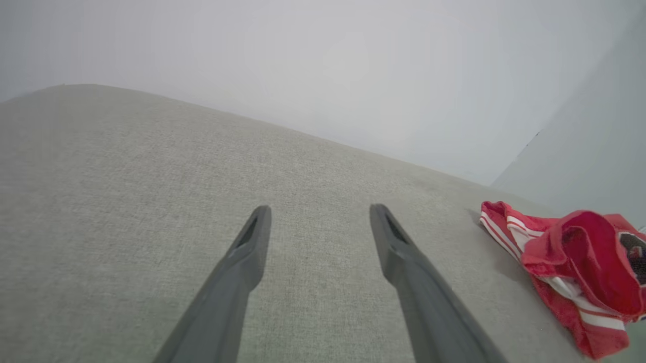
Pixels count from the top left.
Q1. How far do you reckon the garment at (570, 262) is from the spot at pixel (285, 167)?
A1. approx 12.2 inches

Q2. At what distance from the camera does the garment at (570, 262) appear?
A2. The garment at (570, 262) sits about 9.1 inches away.

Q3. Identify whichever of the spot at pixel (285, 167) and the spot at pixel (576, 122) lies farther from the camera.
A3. The spot at pixel (576, 122) sits farther back.

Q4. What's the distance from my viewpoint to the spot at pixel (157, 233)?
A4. Around 7.2 inches.

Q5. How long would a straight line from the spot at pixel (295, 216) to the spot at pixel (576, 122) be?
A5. Best guess: 34.6 inches.

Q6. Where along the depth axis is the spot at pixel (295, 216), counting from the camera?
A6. Close to 9.4 inches.

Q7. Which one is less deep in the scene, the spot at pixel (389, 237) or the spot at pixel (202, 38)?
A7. Going with the spot at pixel (389, 237).

